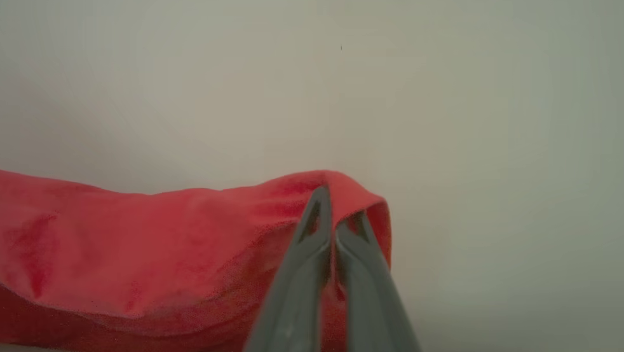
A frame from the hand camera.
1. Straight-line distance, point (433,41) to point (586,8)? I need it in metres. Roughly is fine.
0.09 m
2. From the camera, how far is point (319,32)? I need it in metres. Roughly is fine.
0.21 m
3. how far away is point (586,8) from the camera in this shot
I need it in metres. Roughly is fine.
0.17 m
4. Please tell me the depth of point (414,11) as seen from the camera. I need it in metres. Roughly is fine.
0.19 m
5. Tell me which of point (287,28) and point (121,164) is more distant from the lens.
Point (121,164)
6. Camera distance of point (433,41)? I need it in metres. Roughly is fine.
0.19 m
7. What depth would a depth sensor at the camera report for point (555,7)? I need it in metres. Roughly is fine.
0.17 m
